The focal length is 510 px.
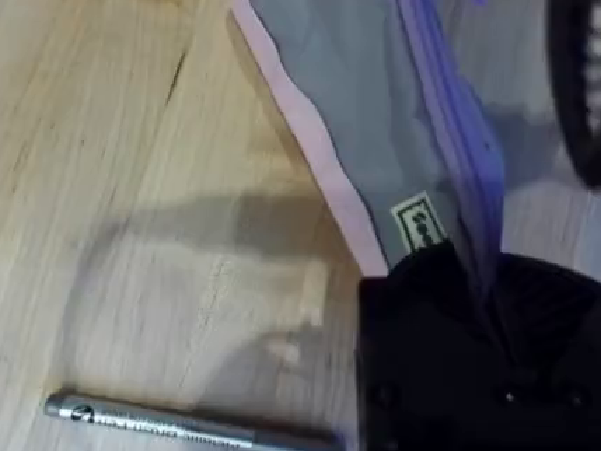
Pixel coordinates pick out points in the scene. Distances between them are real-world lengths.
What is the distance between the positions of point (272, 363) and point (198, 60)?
16.1 centimetres

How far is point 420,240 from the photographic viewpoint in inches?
8.34

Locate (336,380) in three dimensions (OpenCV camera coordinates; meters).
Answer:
(0.019, 0.078, 0.255)

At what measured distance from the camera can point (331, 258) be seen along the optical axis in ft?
0.861

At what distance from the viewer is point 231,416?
254 millimetres

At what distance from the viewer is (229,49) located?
27.5cm

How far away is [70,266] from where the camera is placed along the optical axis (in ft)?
0.864

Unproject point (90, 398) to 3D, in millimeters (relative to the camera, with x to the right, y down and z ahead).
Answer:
(-99, 82, 252)

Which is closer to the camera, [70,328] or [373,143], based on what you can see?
[373,143]

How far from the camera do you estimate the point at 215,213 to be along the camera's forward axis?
0.266 metres

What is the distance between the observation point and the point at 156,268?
0.263 metres

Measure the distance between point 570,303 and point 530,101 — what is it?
157mm

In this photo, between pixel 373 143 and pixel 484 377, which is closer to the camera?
pixel 484 377

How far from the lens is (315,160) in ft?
0.817

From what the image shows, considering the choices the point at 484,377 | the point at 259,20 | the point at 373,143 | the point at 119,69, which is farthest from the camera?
the point at 119,69

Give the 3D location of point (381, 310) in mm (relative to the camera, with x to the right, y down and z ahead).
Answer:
(25, 26, 152)

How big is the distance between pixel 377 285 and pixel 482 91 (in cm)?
16.2

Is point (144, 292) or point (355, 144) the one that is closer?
point (355, 144)

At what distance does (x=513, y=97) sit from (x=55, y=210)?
0.246 meters

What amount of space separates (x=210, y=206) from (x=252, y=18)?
0.095 m

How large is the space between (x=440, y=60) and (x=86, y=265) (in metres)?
0.194

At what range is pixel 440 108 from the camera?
0.174 m

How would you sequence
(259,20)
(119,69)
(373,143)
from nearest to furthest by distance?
(373,143)
(259,20)
(119,69)
